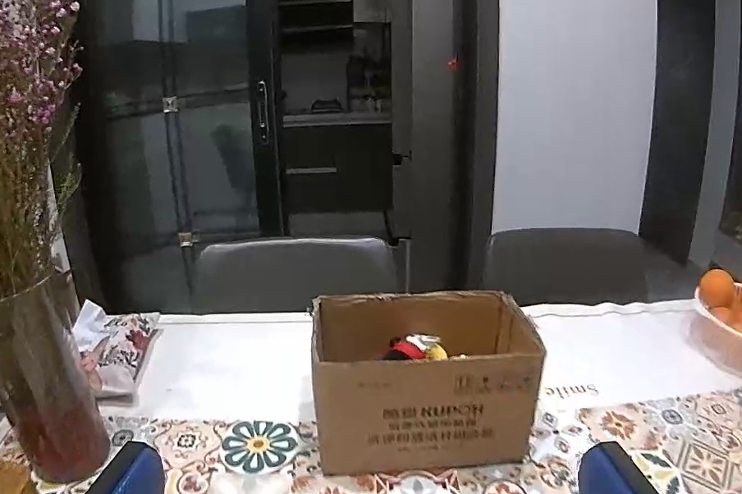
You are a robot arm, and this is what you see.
<question>Moving the floral pouch which way, left or right, would make it less off-centre in the picture?</question>
<answer>Right</answer>
<question>Drag the floral pouch horizontally toward the nearest side edge of the frame. Which of its sides is at the back, left or right?</question>
<answer>Right</answer>
